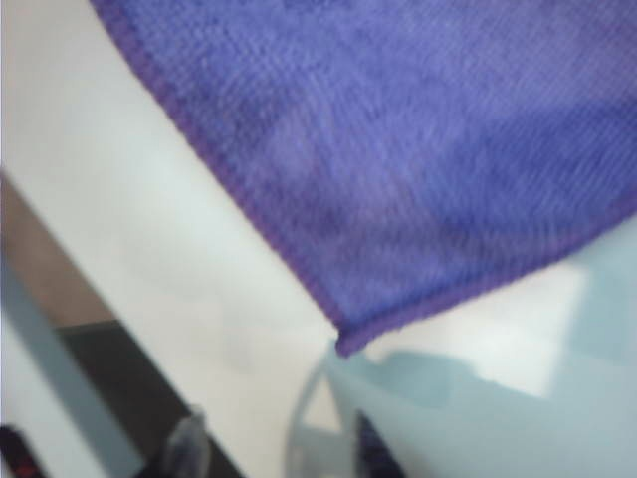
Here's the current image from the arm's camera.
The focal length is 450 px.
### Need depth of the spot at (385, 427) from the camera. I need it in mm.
Maybe 140 mm.

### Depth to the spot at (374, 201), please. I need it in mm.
Maybe 117 mm.

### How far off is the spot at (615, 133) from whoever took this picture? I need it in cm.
Somewhere near 10.2 cm.

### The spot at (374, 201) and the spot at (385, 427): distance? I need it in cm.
Approximately 7.2 cm.

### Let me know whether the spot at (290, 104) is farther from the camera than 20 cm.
Nope.

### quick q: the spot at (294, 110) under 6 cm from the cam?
Nope.

